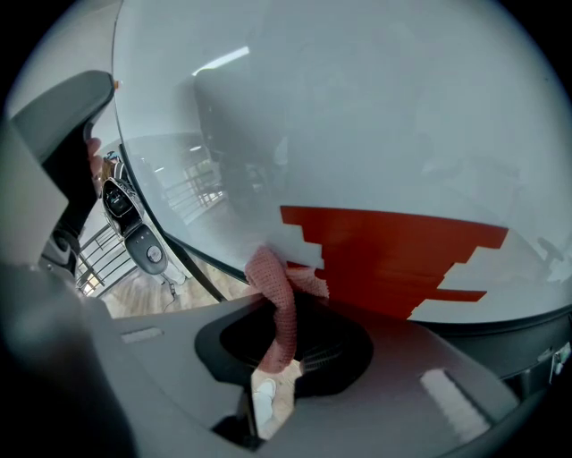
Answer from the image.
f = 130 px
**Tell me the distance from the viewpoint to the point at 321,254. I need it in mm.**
82 mm

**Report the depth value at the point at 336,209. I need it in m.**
0.063 m

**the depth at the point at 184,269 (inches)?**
49.8 in

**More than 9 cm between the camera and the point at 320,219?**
No

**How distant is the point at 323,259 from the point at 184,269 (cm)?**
173.7 cm

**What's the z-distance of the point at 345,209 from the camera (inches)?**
2.4 in

